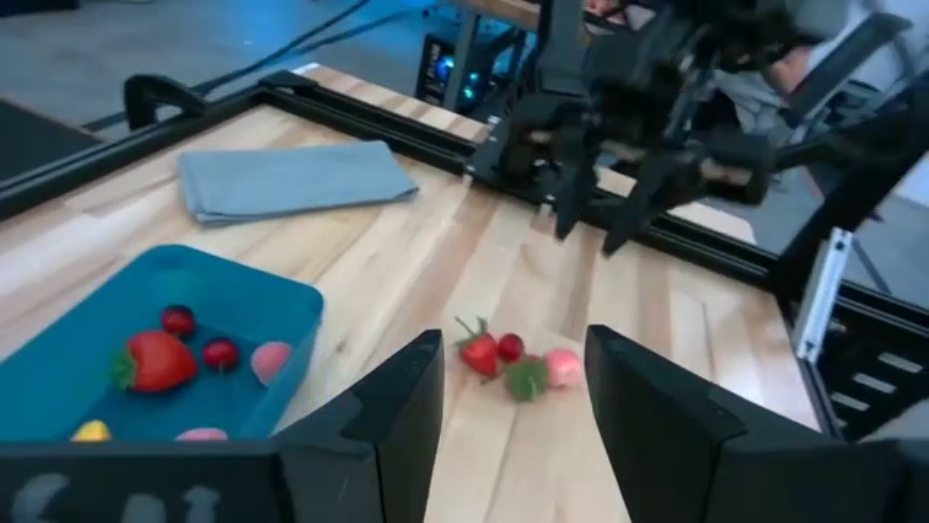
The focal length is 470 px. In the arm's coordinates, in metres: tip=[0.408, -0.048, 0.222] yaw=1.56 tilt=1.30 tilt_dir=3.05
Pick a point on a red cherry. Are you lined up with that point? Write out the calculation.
Red cherry: pixel (179, 324)
Where the gripper would land if lowered vertically: below the image
Offset right in the image ≈ -0.167 m
Offset up in the image ≈ 0.165 m
Image right, in the arm's axes = (cos(yaw), sin(yaw)) = (cos(1.56), sin(1.56)) = (0.011, 1.000)
Image up, in the arm's axes = (-sin(yaw), cos(yaw)) = (-1.000, 0.011)
Move = offset right × image right + offset up × image up = -0.167 × (0.011, 1.000) + 0.165 × (-1.000, 0.011) = (-0.167, -0.165) m
Target = tip + move = (0.408, -0.048) + (-0.167, -0.165) = (0.241, -0.213) m
Length of the move = √((-0.167)² + (-0.165)²) = 0.235 m
Lined up (within 0.02 m)? 0.235 ≥ 0.02, so no
